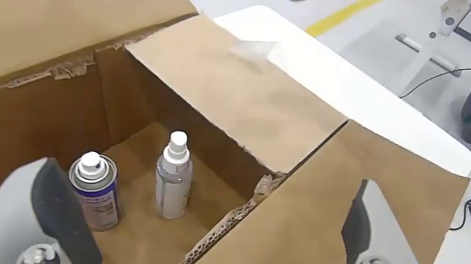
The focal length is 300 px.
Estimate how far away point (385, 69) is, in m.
1.850
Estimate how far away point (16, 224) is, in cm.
8.0
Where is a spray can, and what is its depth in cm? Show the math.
Pixel: (175, 168)
Opposite edges: (156, 174), (192, 175)
Size in pixels = √((192 - 156)² + (175 - 174)²) = 36 px
True size ≈ 3.7 cm
Distance = focal length · true size / size in pixels = 300 · 3.7 / 36 = 30.8 cm
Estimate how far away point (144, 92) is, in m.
0.405
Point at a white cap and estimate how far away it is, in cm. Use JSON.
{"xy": [90, 168], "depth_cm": 27.8}
